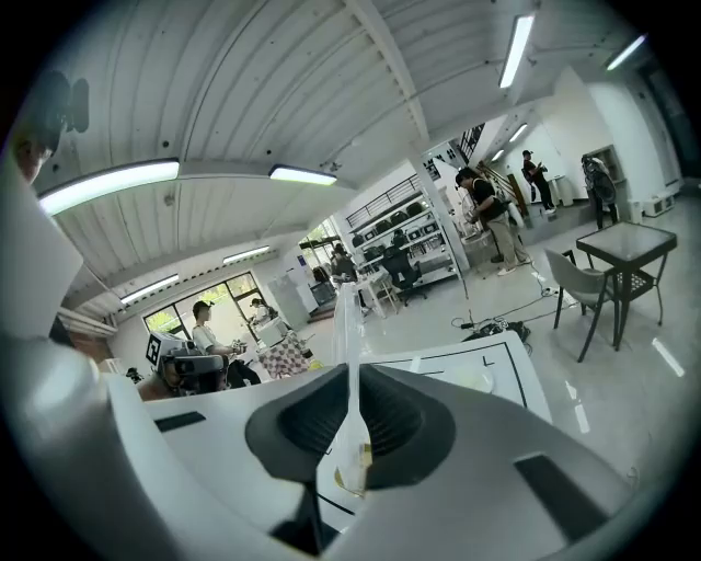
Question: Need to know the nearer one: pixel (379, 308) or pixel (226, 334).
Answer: Pixel (379, 308).

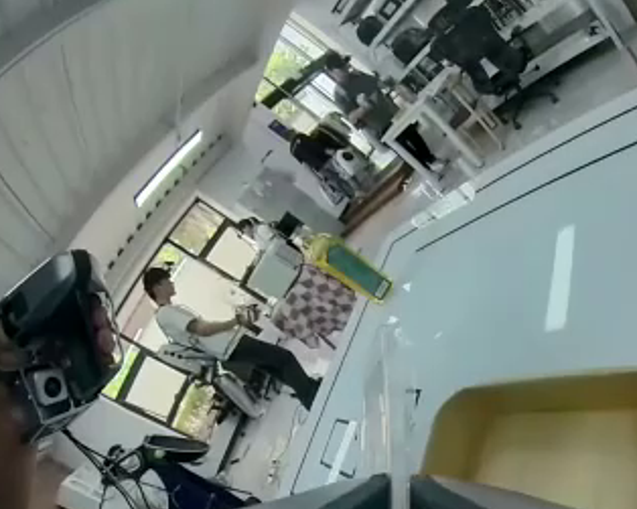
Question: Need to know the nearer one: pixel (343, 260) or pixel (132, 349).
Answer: Pixel (343, 260).

